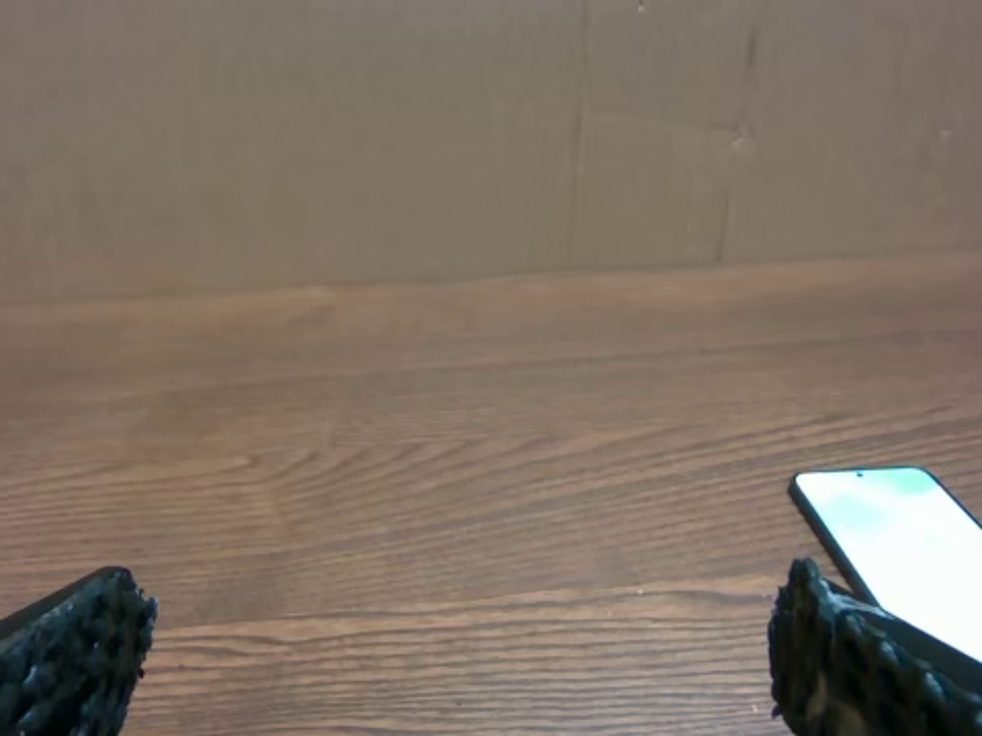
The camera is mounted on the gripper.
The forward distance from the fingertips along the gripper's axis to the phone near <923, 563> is 16.2 centimeters.
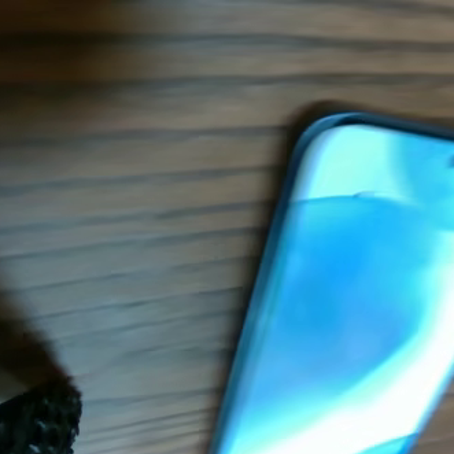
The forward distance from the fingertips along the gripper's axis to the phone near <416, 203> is 2.2 centimeters.
